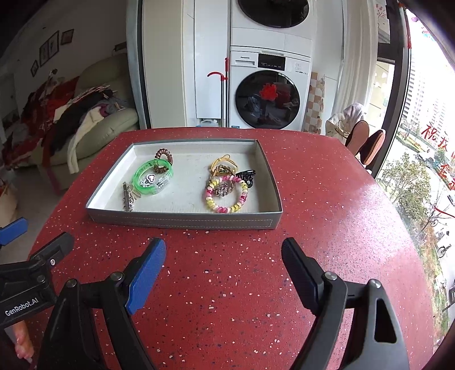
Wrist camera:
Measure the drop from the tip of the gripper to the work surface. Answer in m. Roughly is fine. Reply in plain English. I'd estimate 0.08 m.
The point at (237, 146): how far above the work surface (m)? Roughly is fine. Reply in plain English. It's 0.02 m up.
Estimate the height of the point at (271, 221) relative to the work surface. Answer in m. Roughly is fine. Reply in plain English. It's 0.02 m up.
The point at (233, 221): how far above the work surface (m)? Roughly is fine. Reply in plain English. Its height is 0.02 m.
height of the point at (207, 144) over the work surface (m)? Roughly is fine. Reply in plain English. Its height is 0.02 m.
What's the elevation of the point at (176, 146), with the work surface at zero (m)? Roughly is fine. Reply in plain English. Its height is 0.02 m.
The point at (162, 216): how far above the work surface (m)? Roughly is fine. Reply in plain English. Its height is 0.03 m.
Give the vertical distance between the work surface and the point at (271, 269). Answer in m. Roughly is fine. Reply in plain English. Its height is 0.00 m.
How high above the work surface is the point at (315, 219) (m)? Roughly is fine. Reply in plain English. It's 0.00 m up.
